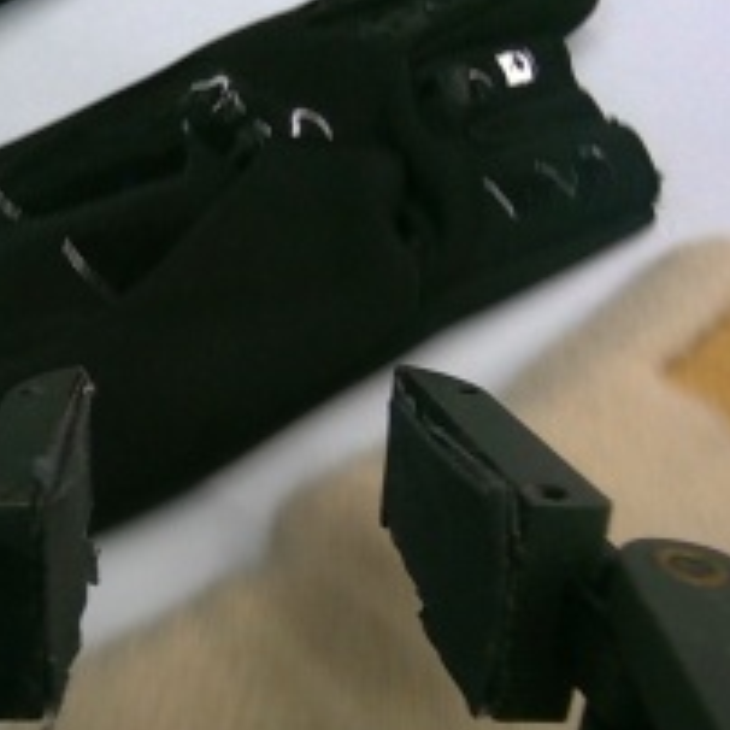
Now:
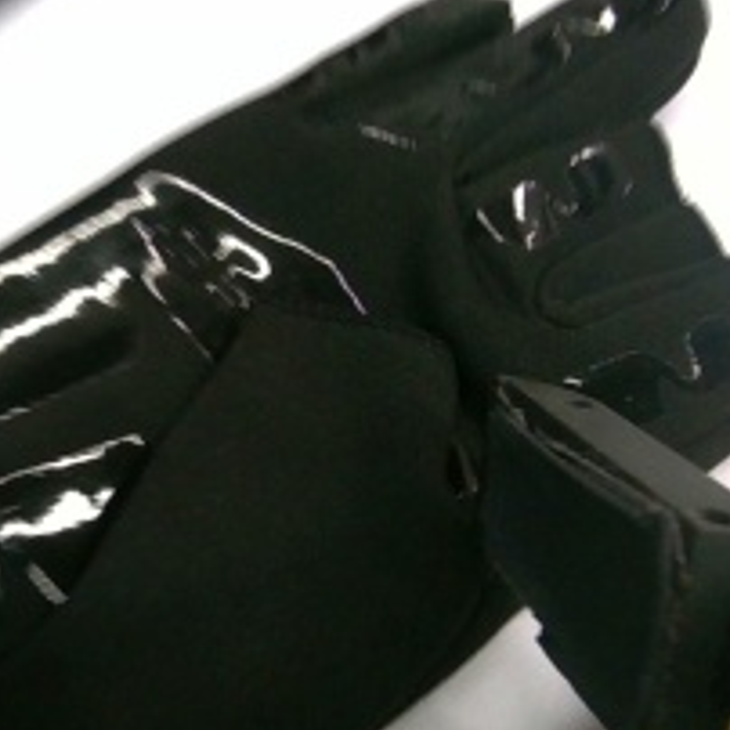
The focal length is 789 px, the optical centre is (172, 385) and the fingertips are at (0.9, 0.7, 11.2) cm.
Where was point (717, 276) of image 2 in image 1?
[598, 128]
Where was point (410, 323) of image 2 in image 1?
[377, 143]
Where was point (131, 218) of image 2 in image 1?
[183, 91]
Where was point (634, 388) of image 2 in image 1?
[530, 191]
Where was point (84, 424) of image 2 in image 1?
[148, 214]
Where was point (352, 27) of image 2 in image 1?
out of view
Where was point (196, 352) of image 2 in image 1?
[227, 166]
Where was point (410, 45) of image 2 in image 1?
out of view
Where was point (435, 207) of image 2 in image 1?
[397, 79]
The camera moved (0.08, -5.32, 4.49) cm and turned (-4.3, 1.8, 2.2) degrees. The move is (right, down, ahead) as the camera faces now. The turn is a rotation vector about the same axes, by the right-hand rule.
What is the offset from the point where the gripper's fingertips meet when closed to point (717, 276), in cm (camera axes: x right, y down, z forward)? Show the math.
In image 1: (598, 128)
Lens distortion: small
With the camera's turn undone = (598, 128) rotated by (4.3, -1.8, -2.2) degrees = (567, 49)
Parallax in y = 49 - 276 = -227 px
Pixels from centre = 49 - 385 = -336 px
Depth = (focal length × move down - pixels from centre × move ahead) / parallax = (789 × (-5.32) - (-336) × 4.49) / (-227) = (-4197.48 - (-1508.64)) / (-227) = -2688.84 / (-227) = 11.8 cm
Right of the camera = (x - centre x) × depth / focal length = (717 - 172) × 11.8 / 789 = 8.2 cm
Down from the camera = (y - centre y) × depth / focal length = (276 - 385) × 11.8 / 789 = -1.6 cm
Offset = (right, down, depth) - fingertips = (8.2, -1.6, 11.8) - (0.9, 0.7, 11.2) = (7.3, -2.3, 0.6) cm
If I closed now, would that point be between the fingertips? no
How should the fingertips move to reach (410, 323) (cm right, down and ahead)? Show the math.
In image 1: (377, 143)
Lens distortion: small
With the camera's turn undone = (377, 143) rotated by (4.3, -1.8, -2.2) degrees = (345, 71)
Parallax in y = 71 - 323 = -252 px
Pixels from centre = 71 - 385 = -314 px
Depth = (focal length × move down - pixels from centre × move ahead) / parallax = (789 × (-5.32) - (-314) × 4.49) / (-252) = (-4197.48 - (-1409.86)) / (-252) = -2787.62 / (-252) = 11.1 cm
Right of the camera = (x - centre x) × depth / focal length = (410 - 172) × 11.1 / 789 = 3.3 cm
Down from the camera = (y - centre y) × depth / focal length = (323 - 385) × 11.1 / 789 = -0.9 cm
Offset = (right, down, depth) - fingertips = (3.3, -0.9, 11.1) - (0.9, 0.7, 11.2) = (2.4, -1.6, -0.1) cm
If I closed now, would that point be between the fingertips? maybe
